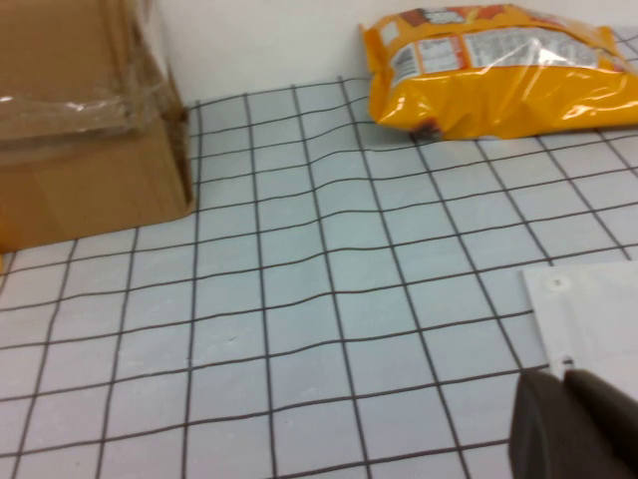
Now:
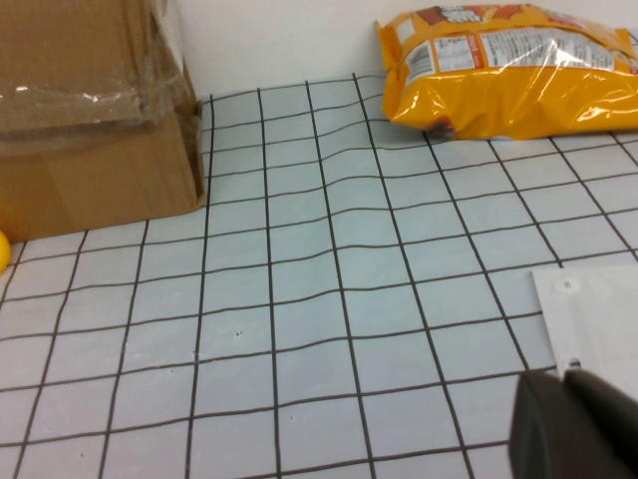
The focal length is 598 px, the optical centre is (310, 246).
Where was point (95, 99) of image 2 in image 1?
[79, 107]
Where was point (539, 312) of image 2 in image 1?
[531, 311]
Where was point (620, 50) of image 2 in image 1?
[603, 48]
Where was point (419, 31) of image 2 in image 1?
[402, 33]
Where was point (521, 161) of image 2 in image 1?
[509, 160]
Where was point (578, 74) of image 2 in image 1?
[562, 72]
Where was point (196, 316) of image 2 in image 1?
[189, 323]
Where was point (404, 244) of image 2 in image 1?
[395, 246]
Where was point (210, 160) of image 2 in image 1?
[199, 165]
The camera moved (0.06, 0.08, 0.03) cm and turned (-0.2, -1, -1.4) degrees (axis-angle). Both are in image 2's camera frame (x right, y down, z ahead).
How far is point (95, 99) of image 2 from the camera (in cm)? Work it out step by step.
Same point in image 1: (79, 107)
Lens distortion: small
Corrected for the turn = (79, 107) rotated by (0.2, 1, 1.4) degrees = (94, 100)
Shift in x = 94 - 95 = -1 px, too small to triangulate
Estimated depth ≈ 35.7 cm
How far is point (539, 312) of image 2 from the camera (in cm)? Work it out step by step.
Same point in image 1: (531, 311)
Lens distortion: small
Corrected for the turn = (531, 311) rotated by (0.2, 1, 1.4) degrees = (541, 315)
Shift in y = 315 - 312 = 3 px, too small to triangulate
Estimated depth ≈ 34.9 cm
